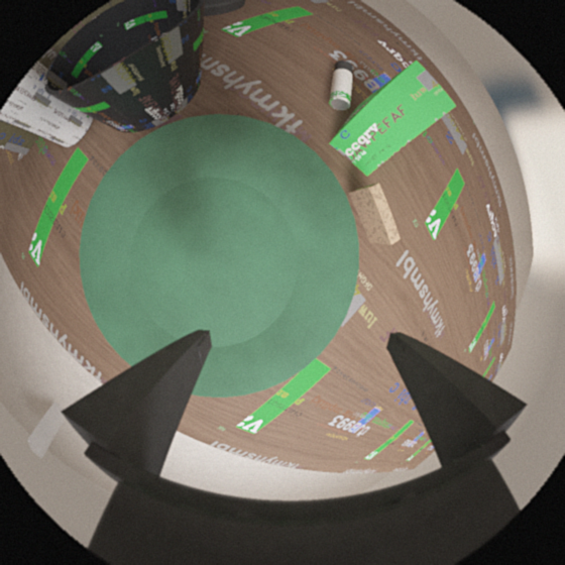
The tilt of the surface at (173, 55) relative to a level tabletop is 86°.
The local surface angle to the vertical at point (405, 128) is 37°.
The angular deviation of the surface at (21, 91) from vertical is 0°.
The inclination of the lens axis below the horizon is 72°.
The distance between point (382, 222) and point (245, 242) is 5 inches.
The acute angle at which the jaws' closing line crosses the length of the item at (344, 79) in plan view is 81°.
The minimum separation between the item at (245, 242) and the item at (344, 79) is 3 inches.
